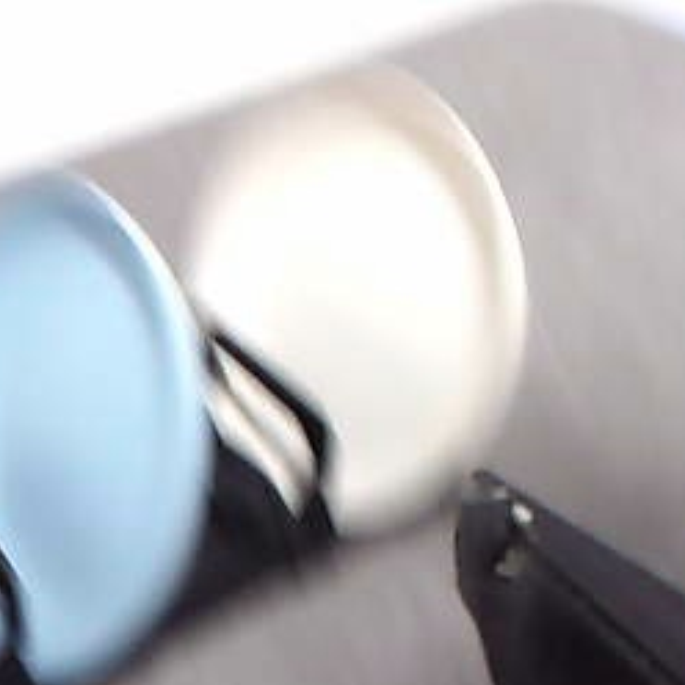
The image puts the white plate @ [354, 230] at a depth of 24 inches.
